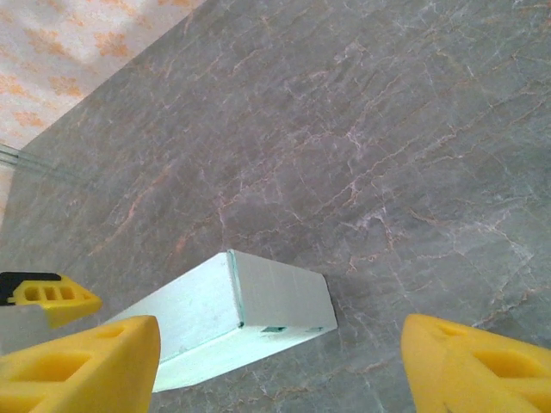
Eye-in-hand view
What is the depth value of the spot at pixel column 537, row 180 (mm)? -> Roughly 194 millimetres from the viewpoint.
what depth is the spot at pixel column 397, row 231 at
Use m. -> Close to 0.232 metres.
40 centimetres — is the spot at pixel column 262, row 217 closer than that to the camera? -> yes
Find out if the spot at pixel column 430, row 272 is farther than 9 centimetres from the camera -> yes
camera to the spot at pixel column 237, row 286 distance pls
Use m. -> I'd say 0.169 metres.
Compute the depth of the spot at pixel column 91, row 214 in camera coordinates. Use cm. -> 48.1 centimetres or so.
